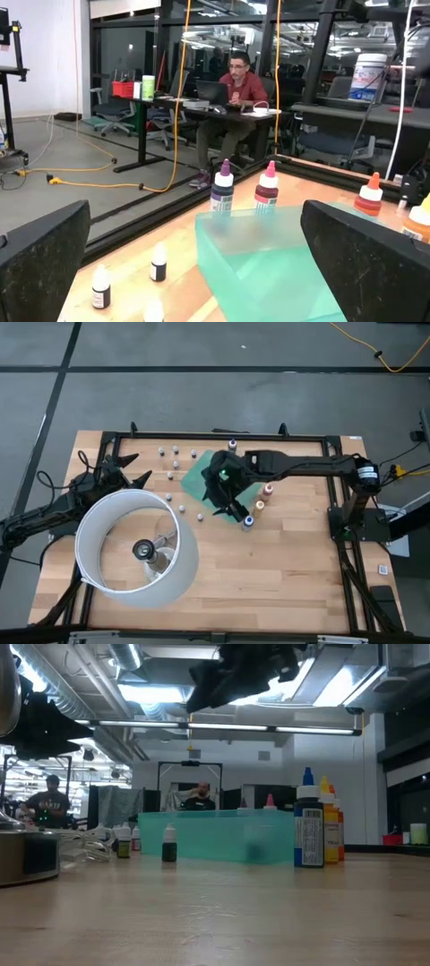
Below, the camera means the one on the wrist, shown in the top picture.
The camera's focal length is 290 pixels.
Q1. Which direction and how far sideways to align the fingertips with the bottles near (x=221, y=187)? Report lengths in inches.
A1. 2.5 inches right

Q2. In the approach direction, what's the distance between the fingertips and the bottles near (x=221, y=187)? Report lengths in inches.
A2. 12.2 inches

